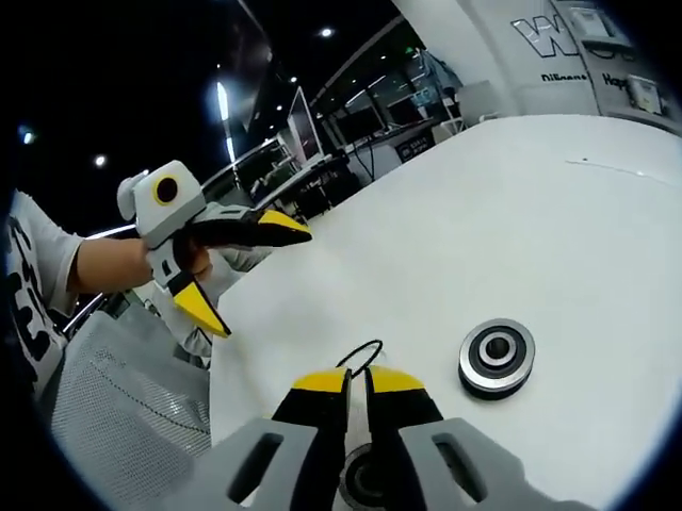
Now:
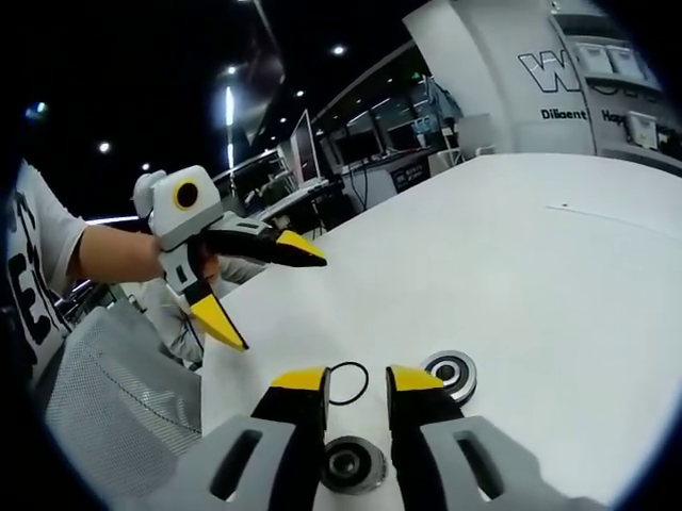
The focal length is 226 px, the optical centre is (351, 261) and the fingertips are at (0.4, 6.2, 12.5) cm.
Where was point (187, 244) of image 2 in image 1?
[172, 239]
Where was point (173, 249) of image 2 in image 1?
[158, 246]
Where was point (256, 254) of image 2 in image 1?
[242, 240]
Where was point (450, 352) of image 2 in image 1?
[501, 322]
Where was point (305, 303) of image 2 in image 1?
[312, 285]
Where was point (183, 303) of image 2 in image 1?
[169, 296]
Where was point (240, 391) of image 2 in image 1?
[242, 384]
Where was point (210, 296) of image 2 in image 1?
[192, 285]
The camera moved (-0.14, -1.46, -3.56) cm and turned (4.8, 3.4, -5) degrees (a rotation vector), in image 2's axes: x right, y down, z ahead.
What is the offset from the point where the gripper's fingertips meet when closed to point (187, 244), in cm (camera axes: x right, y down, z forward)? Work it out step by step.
In image 1: (172, 239)
Lens distortion: too large to triangulate
Estimated depth ≈ 17.4 cm
Right of the camera ≈ -15.7 cm
Down from the camera ≈ -1.7 cm
Offset = (right, down, depth) − fingertips = (-15.7, -1.7, 17.4) − (0.4, 6.2, 12.5) = (-16.1, -7.9, 4.9) cm
Between the fingers? no
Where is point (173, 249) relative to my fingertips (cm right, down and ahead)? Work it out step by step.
In image 1: (158, 246)
Lens distortion: too large to triangulate
Estimated depth ≈ 16.5 cm
Right of the camera ≈ -16.9 cm
Down from the camera ≈ -1.2 cm
Offset = (right, down, depth) − fingertips = (-16.9, -1.2, 16.5) − (0.4, 6.2, 12.5) = (-17.3, -7.4, 4.0) cm
Between the fingers? no
